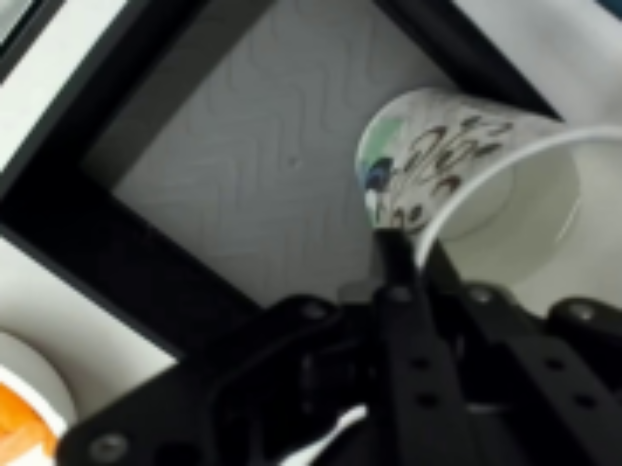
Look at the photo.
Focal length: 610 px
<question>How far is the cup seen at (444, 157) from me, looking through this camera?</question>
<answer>17.4 centimeters</answer>
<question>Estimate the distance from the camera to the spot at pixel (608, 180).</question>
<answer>20.1 centimeters</answer>
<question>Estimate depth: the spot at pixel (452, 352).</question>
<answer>12.4 centimeters</answer>
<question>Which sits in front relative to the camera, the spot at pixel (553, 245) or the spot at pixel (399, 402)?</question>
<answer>the spot at pixel (399, 402)</answer>
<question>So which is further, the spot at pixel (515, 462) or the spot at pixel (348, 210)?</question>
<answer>the spot at pixel (348, 210)</answer>
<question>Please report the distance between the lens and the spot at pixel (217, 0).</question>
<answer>23.7 centimeters</answer>
